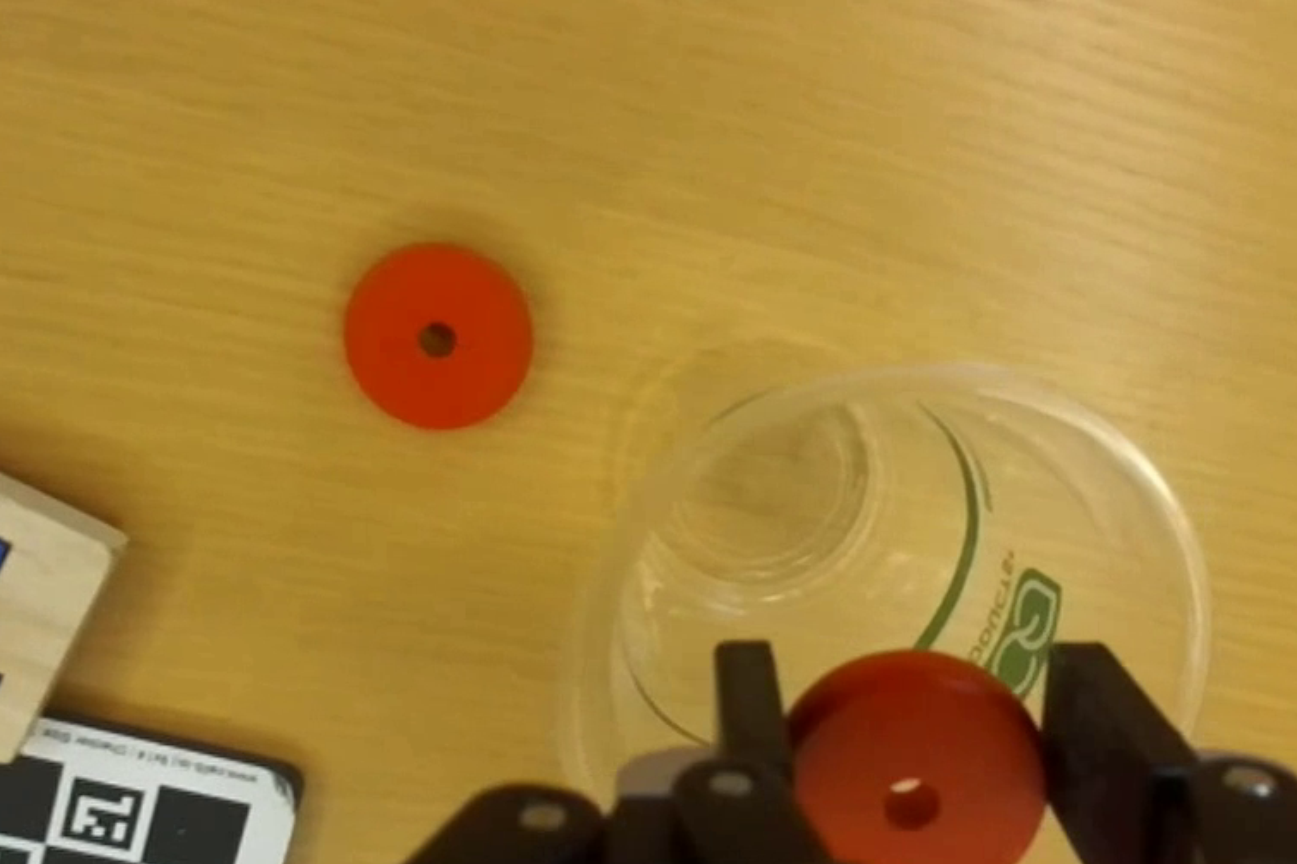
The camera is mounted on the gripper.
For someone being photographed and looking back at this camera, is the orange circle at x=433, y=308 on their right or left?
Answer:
Right
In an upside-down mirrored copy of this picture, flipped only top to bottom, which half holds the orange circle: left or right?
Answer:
Left
